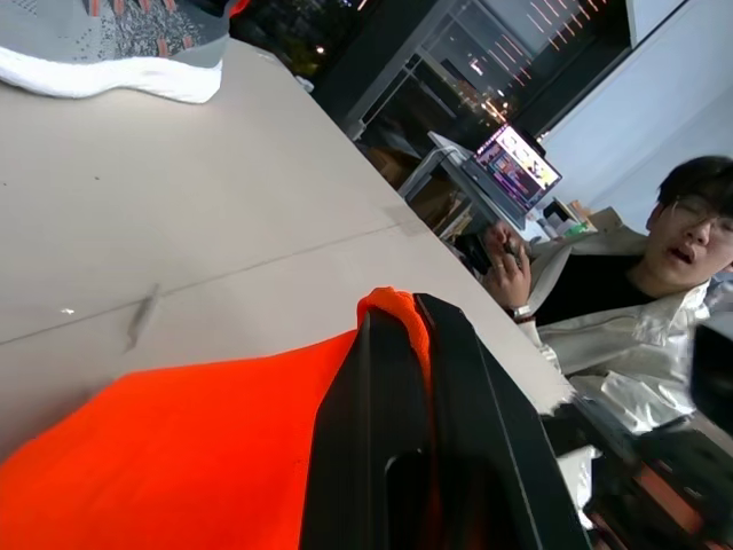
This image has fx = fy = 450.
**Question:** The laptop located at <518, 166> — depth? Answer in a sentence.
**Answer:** Seen from the camera, the laptop located at <518, 166> lies at a depth of 152.6 cm.

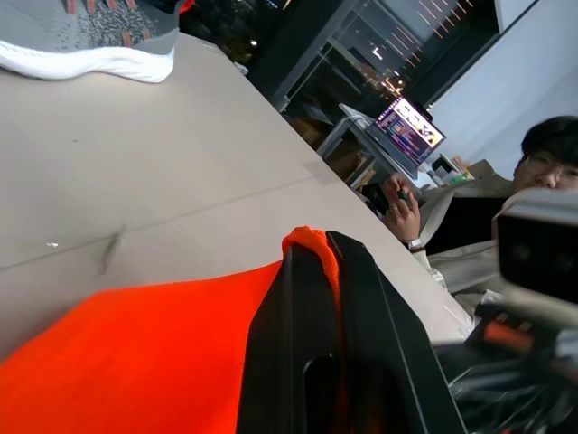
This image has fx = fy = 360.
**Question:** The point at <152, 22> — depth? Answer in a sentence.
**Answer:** Seen from the camera, the point at <152, 22> lies at a depth of 39.1 cm.

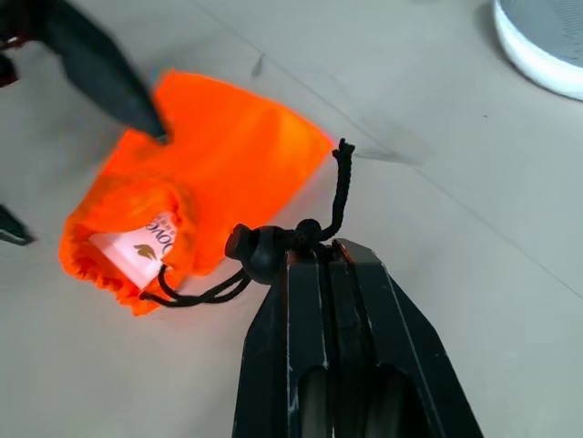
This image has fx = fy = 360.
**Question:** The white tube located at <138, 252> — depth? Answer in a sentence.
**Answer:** Seen from the camera, the white tube located at <138, 252> lies at a depth of 20.4 cm.

